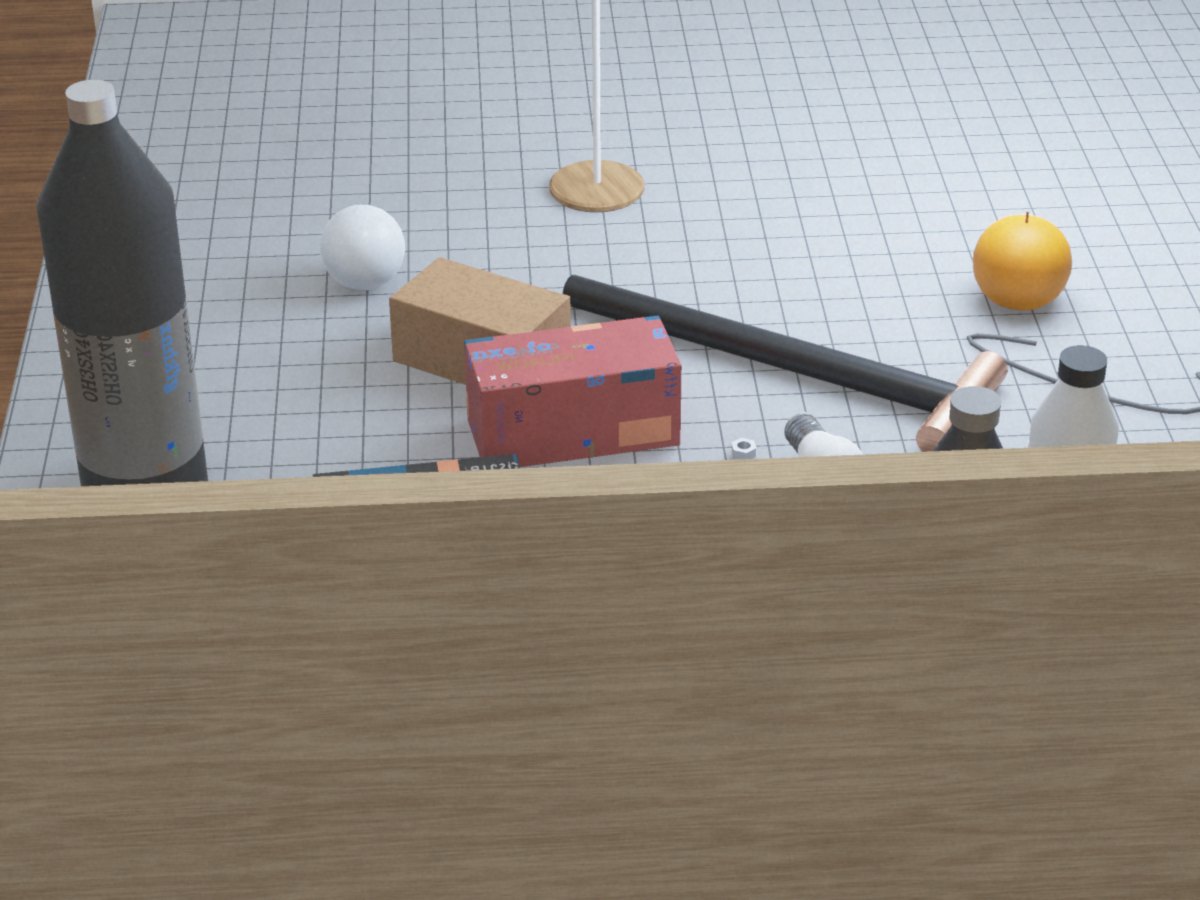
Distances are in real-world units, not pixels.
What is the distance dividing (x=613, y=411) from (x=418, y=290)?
7.75 inches

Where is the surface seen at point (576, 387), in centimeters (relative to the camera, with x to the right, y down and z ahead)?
(-1.6, -4.4, 171.4)

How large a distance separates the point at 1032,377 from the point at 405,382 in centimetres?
46.9

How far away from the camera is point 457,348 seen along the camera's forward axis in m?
1.812

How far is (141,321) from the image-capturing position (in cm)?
159.9

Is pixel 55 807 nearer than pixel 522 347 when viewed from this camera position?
Yes

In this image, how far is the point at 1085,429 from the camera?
1.555 metres

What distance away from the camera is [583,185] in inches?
81.01

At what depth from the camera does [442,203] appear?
2.050 meters

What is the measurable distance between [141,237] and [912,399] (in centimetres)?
57.4

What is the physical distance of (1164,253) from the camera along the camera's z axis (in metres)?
1.978

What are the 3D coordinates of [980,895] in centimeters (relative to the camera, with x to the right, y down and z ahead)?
(17.1, 20.1, 110.4)

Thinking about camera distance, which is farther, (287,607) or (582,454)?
(582,454)

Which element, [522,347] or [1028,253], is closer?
[522,347]

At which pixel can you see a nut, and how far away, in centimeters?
[743, 449], 174.5 centimeters

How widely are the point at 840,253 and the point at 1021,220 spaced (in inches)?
6.43

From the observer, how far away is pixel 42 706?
100.5 centimetres

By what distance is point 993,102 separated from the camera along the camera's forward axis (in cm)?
219.3
